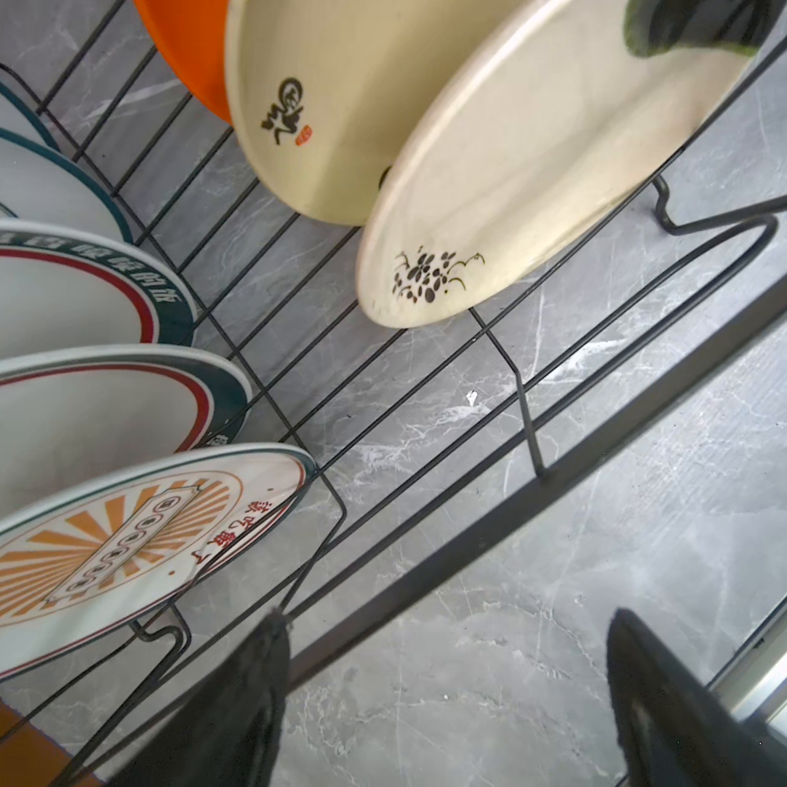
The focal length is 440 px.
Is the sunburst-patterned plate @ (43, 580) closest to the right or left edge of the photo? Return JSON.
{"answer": "left"}
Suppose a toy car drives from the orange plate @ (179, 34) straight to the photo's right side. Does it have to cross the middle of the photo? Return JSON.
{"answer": "yes"}
